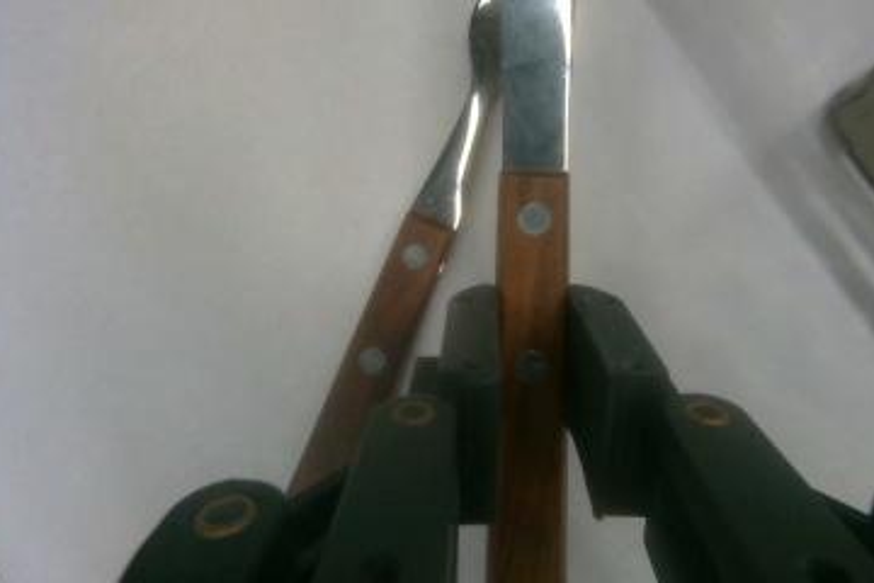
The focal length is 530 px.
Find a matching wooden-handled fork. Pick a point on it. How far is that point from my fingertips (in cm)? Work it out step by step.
Where the fingertips would meet: pixel (526, 322), depth ≈ 11.2 cm
Matching wooden-handled fork: pixel (389, 319), depth ≈ 12.7 cm
Forward = object depth − fingertip depth = 12.7 − 11.2 = 1.5 cm
Right of the fingertips ≈ -3.2 cm
Down from the fingertips ≈ 0.0 cm
Straight-line distance = √(forward² + right² + down²) = √(1.5² + (-3.2)² + 0.0²) = 3.5 cm
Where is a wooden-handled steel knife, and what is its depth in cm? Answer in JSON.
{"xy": [530, 231], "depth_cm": 8.3}
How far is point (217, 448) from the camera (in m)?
0.133
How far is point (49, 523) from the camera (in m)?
0.129
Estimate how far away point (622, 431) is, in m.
0.070
